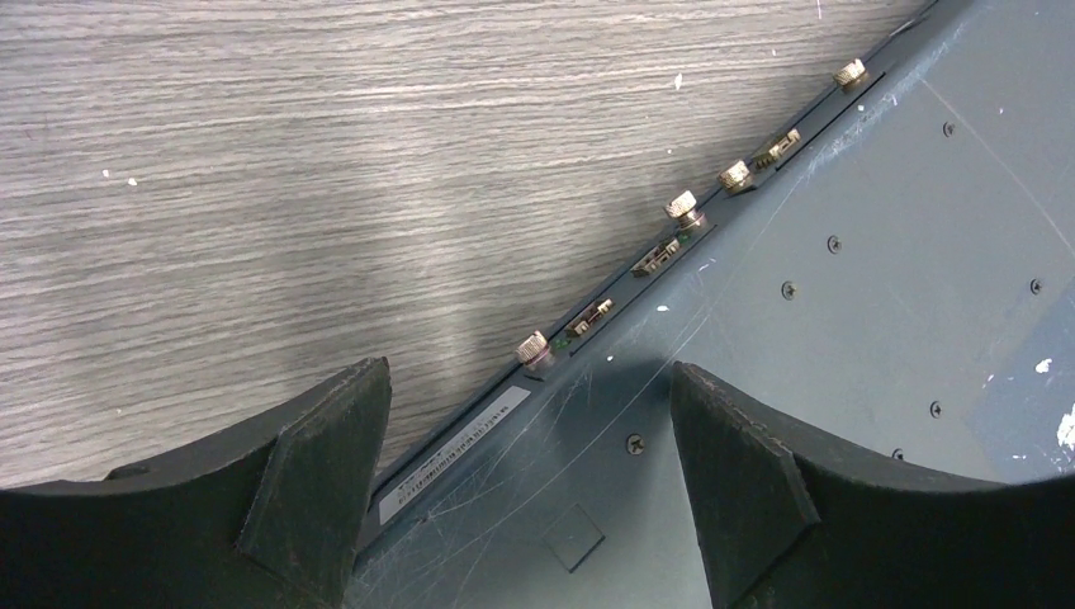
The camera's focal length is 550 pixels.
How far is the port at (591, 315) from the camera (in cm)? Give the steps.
True span ≈ 1.6 cm
Opposite edges: (569, 335), (609, 299)
Span in pixels = √((609 − 569)² + (335 − 299)²) = 54 px
Depth = focal length × true span ÷ span in pixels = 550 × 1.6 ÷ 54 = 16.3 cm
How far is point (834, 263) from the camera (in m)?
0.17
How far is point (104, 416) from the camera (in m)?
0.15
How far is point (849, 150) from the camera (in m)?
0.18
